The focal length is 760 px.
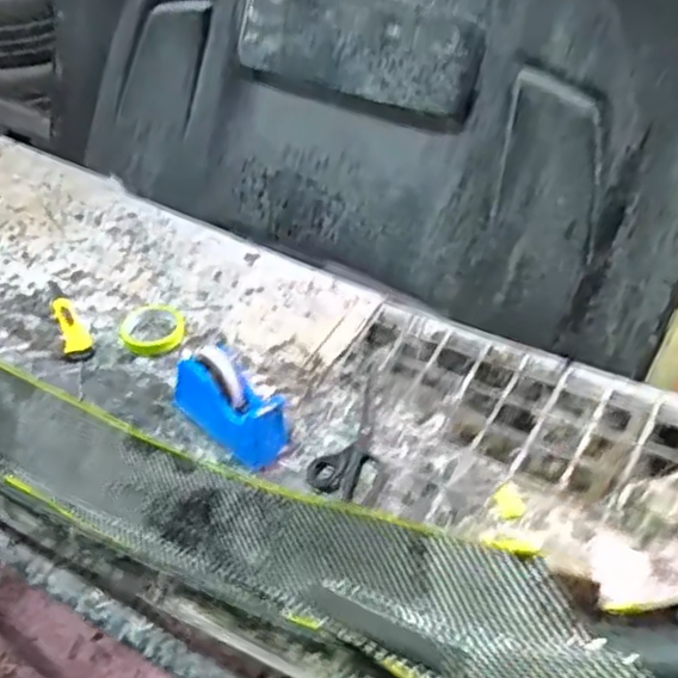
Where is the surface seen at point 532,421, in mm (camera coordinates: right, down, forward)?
(240, 108, 1010)

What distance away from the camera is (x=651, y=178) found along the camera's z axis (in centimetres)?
160.6

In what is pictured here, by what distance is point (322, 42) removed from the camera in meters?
1.851

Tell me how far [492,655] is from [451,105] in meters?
1.377

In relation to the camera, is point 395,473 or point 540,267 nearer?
point 395,473

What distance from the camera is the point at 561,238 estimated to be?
176.2cm

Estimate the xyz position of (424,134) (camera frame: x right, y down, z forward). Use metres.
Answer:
(0.186, -0.469, 1.864)

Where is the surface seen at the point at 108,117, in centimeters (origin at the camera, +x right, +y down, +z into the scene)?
(-66.9, -63.5, 217.4)

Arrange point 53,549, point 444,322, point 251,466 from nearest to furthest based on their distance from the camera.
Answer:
point 53,549 → point 251,466 → point 444,322

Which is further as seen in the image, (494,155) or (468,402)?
(494,155)

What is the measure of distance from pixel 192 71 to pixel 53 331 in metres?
1.123

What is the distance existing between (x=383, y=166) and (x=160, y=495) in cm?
127.5

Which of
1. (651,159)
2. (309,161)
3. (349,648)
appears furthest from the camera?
(309,161)

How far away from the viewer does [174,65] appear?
6.682 ft

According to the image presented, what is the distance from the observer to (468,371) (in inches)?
42.43

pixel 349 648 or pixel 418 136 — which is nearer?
pixel 349 648

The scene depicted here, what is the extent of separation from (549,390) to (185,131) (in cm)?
141.8

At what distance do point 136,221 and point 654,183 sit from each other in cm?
99.1

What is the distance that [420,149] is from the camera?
1.880m

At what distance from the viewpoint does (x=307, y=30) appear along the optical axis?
1.858 meters

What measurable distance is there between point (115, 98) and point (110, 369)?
1.324 metres

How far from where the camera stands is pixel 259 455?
2.985 feet

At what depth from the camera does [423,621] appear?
2.276ft
